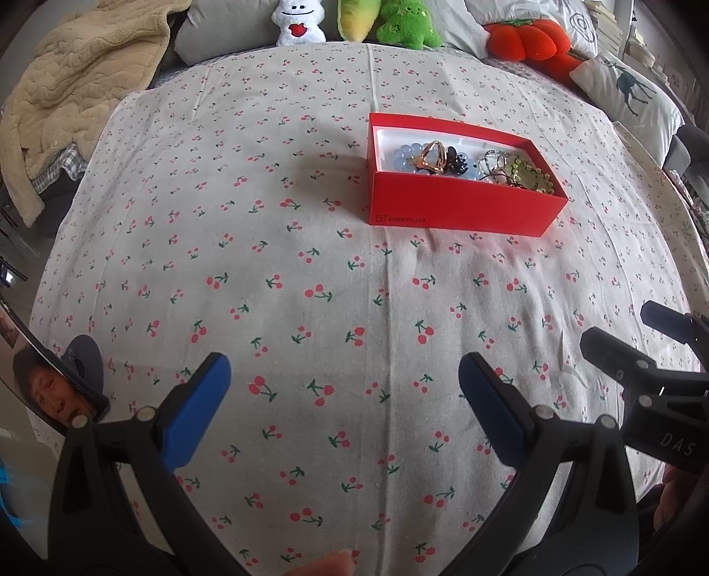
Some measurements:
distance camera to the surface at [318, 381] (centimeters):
15.6
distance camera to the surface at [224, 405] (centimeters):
14.7
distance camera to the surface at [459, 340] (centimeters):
17.1
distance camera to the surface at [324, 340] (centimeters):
17.1
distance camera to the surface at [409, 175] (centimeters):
17.4
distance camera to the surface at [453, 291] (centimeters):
19.3
